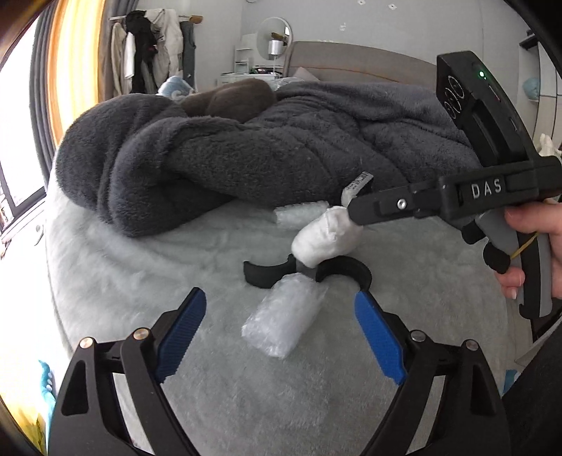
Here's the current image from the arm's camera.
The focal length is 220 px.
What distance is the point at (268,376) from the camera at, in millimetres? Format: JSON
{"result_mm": 116}
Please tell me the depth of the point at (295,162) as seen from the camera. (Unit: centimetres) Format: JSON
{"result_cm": 25.5}
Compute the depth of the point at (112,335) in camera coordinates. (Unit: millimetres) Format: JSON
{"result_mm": 120}
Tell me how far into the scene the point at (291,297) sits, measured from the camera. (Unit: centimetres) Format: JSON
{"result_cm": 14.0}
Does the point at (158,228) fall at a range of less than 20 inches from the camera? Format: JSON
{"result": true}
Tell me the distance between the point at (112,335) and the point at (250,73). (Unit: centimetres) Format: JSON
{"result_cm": 245.6}
